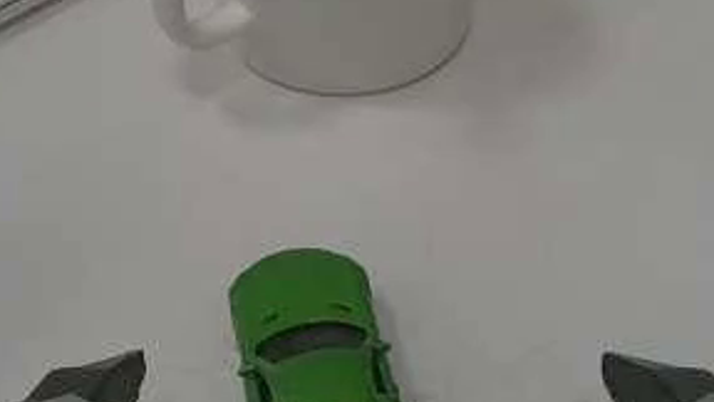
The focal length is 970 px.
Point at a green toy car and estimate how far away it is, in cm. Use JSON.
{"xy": [316, 366], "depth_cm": 22.2}
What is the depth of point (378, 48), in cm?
32.4
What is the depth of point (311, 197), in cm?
30.4
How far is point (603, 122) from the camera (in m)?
0.33
